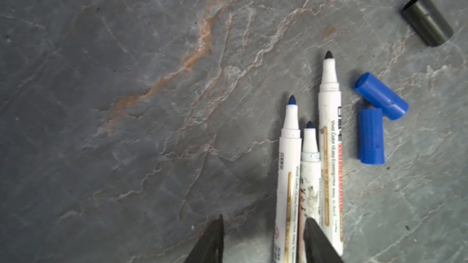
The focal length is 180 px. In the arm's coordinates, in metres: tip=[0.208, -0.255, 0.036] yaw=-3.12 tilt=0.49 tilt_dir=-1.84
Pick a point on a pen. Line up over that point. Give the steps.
Pen: pixel (287, 201)
Where the gripper would land: (252, 210)
Error right in the picture ≈ 0.020 m
Error up in the picture ≈ 0.010 m
Picture right, in the arm's axes = (cos(yaw), sin(yaw)) = (cos(-3.12), sin(-3.12)) = (-1.000, -0.022)
Picture up, in the arm's axes = (-sin(yaw), cos(yaw)) = (0.022, -1.000)
Move = error right * picture right + error up * picture up = 0.020 * (-1.000, -0.022) + 0.010 * (0.022, -1.000) = (-0.020, -0.010) m
Target = tip + move = (0.208, -0.255) + (-0.020, -0.010) = (0.188, -0.265) m
Length of the move = sqrt((-0.020)^2 + (-0.010)^2) = 0.022 m
Lined up already (within 0.02 m)? 0.022 >= 0.02, so no
